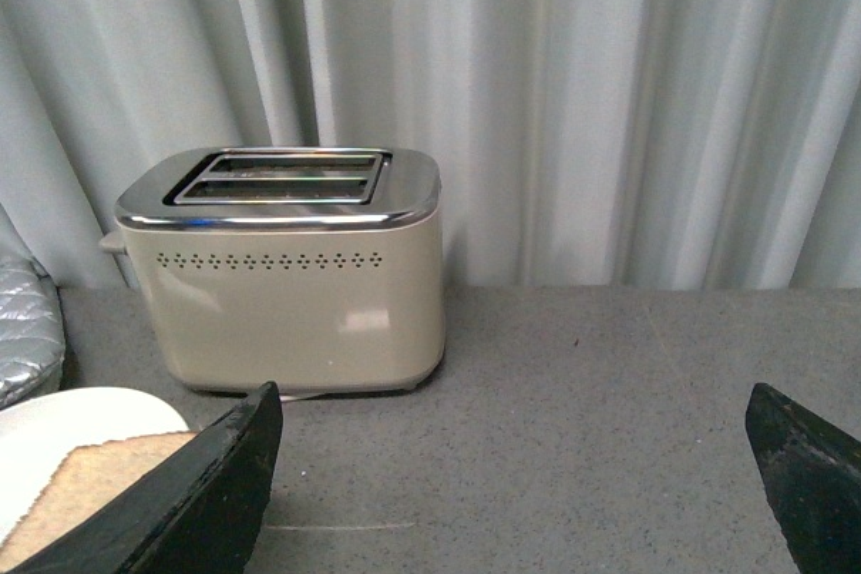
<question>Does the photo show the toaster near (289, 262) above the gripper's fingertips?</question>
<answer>yes</answer>
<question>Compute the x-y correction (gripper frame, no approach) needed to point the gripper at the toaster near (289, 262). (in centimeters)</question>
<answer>13.3 left, 13.7 down</answer>
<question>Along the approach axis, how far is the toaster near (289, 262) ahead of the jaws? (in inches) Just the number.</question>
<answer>11.5</answer>
